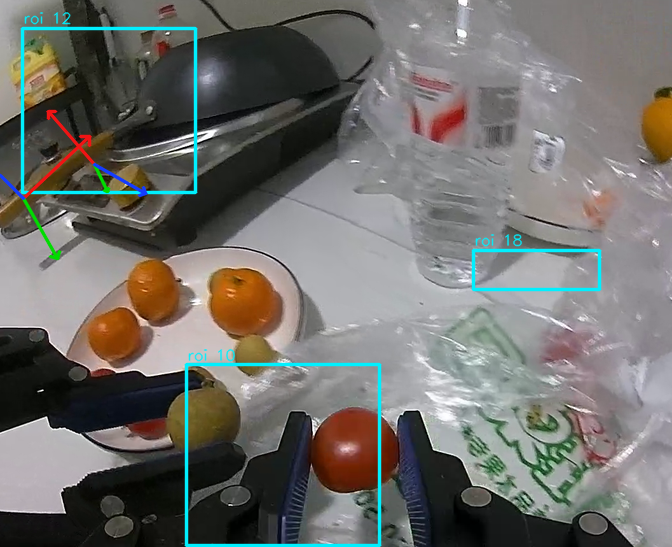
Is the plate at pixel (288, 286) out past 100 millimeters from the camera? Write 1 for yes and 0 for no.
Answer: 1
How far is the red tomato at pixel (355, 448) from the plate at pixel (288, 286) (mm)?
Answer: 162
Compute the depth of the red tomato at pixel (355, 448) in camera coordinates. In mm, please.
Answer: 105
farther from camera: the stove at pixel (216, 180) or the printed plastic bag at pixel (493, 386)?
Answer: stove
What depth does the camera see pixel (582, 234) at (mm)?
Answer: 270
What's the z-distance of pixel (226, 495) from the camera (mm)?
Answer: 74
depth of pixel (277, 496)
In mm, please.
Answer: 76
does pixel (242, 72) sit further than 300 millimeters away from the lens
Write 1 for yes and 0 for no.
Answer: 1
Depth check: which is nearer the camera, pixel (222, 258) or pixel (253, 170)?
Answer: pixel (222, 258)
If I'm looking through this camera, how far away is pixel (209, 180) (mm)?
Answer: 350
